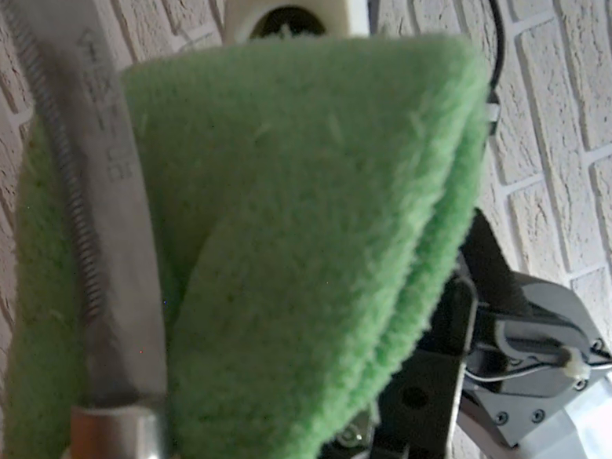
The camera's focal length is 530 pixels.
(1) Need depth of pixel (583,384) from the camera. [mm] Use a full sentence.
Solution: Pixel (583,384) lies at roughly 313mm from the camera.
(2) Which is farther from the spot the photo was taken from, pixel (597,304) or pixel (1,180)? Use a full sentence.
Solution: Seen from the camera, of pixel (597,304) and pixel (1,180) the further one is pixel (597,304).
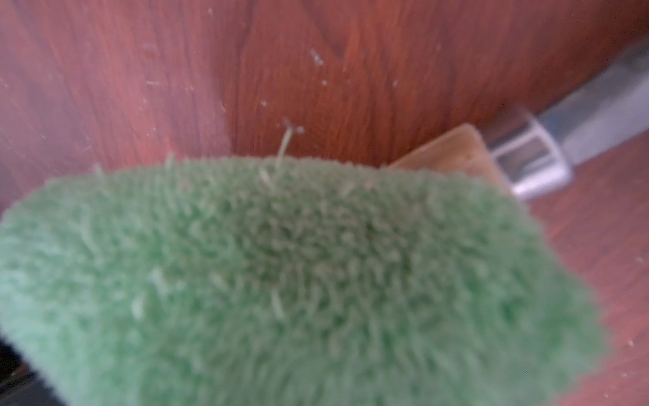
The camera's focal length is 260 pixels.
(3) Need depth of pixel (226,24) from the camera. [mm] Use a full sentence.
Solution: Pixel (226,24) lies at roughly 59mm from the camera.
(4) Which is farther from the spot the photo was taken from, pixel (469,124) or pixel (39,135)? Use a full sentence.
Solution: Seen from the camera, of pixel (469,124) and pixel (39,135) the further one is pixel (39,135).
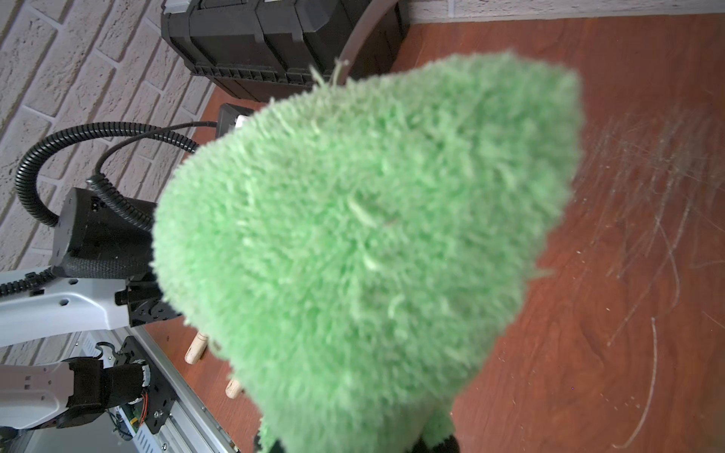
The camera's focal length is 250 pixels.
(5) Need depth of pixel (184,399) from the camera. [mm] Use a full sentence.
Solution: Pixel (184,399) lies at roughly 449mm from the camera.
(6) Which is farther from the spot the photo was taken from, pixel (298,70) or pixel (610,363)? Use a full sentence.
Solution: Seen from the camera, of pixel (298,70) and pixel (610,363) the further one is pixel (298,70).
